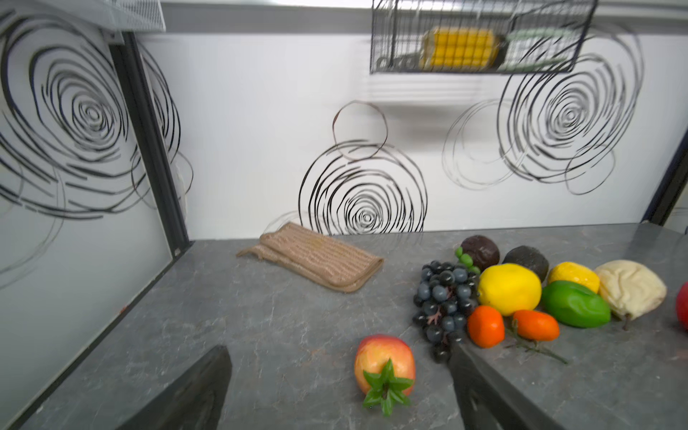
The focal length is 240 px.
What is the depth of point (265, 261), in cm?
45.5
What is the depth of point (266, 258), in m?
0.45
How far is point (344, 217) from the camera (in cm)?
59.3
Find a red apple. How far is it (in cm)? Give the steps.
Position in the image: (381, 347)
Edges: (354, 368), (411, 352)
Span in the image = √((411 − 354)² + (368 − 352)²) = 59 px
Actual span ≈ 5.6 cm
Depth = focal length × actual span ÷ span in the image = 240 × 5.6 ÷ 59 = 22.8 cm
